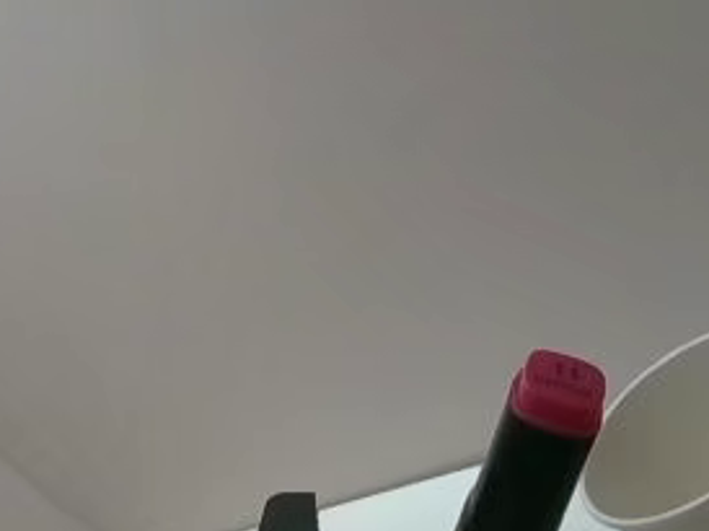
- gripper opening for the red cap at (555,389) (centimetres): 1.3
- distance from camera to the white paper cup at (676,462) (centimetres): 37.0
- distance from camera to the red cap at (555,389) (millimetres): 143
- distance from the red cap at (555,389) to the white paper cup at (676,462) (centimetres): 24.0
